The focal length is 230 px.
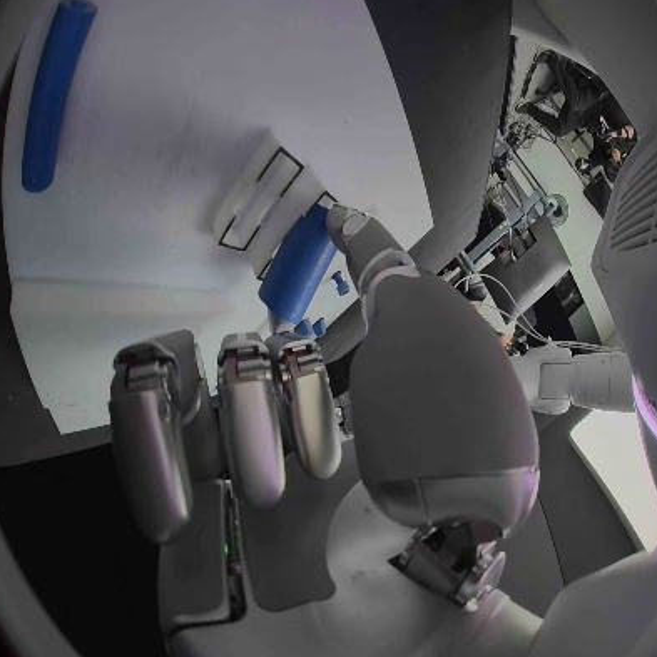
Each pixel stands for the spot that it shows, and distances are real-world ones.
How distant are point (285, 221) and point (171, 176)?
67mm

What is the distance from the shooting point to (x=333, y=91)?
0.085 m

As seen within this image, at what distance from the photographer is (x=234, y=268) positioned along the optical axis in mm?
150

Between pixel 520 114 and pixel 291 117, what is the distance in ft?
7.666

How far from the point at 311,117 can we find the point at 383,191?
9.5cm

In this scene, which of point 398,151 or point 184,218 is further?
point 398,151

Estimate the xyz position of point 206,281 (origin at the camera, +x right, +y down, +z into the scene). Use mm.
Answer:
(-85, -25, 143)

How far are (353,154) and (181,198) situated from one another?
101mm

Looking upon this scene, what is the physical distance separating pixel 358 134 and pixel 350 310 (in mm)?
301

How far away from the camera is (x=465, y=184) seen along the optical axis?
244 mm

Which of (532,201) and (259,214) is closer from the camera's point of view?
(259,214)

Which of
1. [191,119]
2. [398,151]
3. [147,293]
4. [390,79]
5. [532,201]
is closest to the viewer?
[191,119]

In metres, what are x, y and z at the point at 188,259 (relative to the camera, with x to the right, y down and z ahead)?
(-0.086, -0.032, 0.119)

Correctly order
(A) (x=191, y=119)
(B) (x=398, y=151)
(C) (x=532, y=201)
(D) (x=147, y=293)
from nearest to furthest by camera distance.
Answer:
(A) (x=191, y=119) < (D) (x=147, y=293) < (B) (x=398, y=151) < (C) (x=532, y=201)

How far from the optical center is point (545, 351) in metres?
0.310

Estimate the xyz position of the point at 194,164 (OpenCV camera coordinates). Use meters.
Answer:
(-0.061, -0.057, 0.080)

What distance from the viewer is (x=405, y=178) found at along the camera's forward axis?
169 millimetres

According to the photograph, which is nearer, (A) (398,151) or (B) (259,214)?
(B) (259,214)

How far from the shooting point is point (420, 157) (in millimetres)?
158

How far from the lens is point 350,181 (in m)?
0.142

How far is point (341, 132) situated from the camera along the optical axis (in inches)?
4.21

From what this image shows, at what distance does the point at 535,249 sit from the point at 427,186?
4.777 feet

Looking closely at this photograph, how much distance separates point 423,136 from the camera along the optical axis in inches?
5.44
